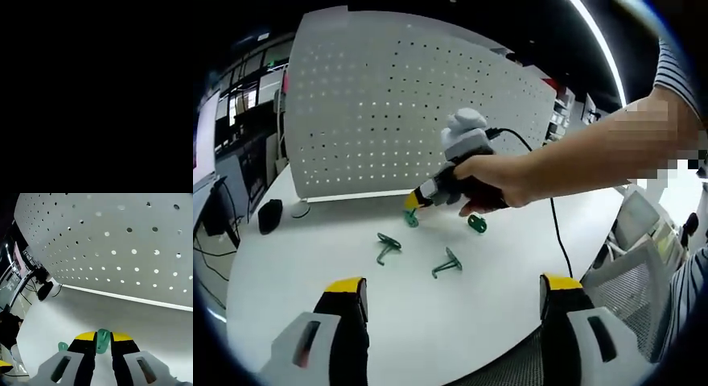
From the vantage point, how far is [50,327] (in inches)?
7.71

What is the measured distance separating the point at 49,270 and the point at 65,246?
166 millimetres

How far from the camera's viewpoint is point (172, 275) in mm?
71

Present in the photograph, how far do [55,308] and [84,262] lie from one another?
0.595ft

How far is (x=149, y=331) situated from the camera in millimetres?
105

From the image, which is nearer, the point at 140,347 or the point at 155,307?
the point at 140,347

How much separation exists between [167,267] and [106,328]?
13.5 centimetres

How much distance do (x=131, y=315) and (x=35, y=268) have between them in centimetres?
70.2

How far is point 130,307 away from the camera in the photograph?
148mm

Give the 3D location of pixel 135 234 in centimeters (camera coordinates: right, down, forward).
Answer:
(3.7, -5.5, 6.4)

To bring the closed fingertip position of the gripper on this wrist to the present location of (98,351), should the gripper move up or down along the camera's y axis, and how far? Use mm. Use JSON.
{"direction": "down", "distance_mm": 45}

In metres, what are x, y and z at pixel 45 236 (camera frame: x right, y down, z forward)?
(-0.104, -0.107, 0.125)

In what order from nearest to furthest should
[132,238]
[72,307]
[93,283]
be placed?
[132,238]
[93,283]
[72,307]

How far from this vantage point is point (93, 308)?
0.183 metres

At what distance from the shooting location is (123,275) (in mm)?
119

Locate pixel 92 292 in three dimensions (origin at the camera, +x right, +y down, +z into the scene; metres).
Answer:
(-0.011, 0.007, 0.217)

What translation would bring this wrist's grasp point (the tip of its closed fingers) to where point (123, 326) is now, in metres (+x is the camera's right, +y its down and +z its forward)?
(0.025, 0.004, 0.005)

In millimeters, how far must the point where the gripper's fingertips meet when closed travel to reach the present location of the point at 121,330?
24

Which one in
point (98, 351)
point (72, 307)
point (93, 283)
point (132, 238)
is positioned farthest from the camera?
point (72, 307)

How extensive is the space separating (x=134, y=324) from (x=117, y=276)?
8.6 cm

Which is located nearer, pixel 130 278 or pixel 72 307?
pixel 130 278

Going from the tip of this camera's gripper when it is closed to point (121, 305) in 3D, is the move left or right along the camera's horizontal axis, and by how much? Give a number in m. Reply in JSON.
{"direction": "right", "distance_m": 0.029}

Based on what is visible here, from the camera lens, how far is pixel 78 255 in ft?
0.432

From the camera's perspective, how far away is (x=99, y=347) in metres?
0.117

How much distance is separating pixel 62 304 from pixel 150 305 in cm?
23.0

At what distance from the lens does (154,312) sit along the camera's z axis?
119 millimetres

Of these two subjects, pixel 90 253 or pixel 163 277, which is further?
pixel 90 253
